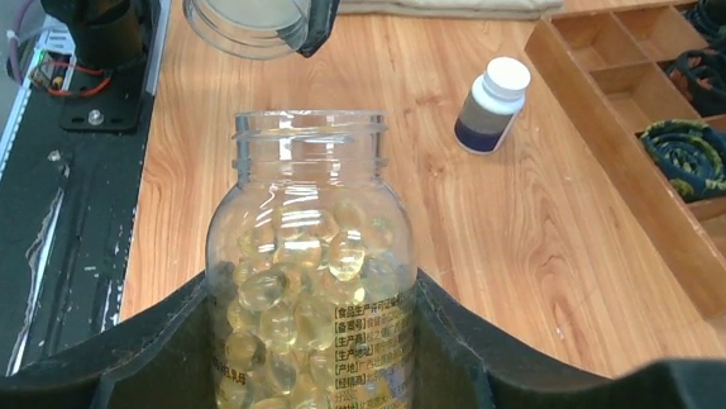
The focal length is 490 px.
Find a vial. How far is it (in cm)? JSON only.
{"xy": [495, 101], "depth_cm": 43.8}
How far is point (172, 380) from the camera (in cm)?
9.2
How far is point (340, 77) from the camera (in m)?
0.530
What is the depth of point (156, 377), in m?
0.084
